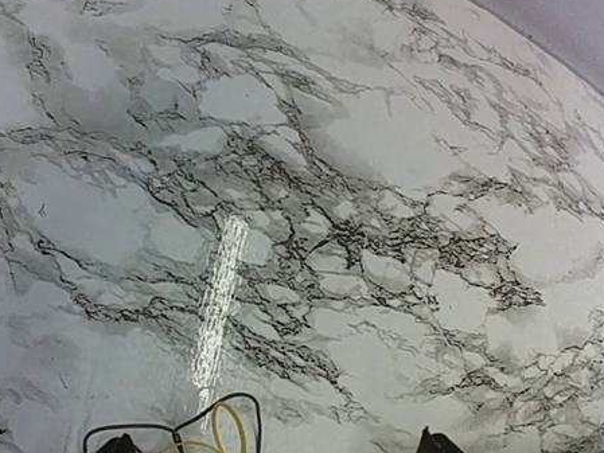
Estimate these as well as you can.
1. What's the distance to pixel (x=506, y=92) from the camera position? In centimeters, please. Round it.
around 41 cm
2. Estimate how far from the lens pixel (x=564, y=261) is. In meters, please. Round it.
around 0.37 m
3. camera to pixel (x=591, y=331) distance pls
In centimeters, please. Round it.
around 37 cm
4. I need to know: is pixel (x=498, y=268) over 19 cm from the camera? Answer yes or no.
yes
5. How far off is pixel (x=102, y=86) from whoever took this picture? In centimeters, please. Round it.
around 25 cm
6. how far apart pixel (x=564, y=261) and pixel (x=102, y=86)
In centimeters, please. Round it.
around 40 cm
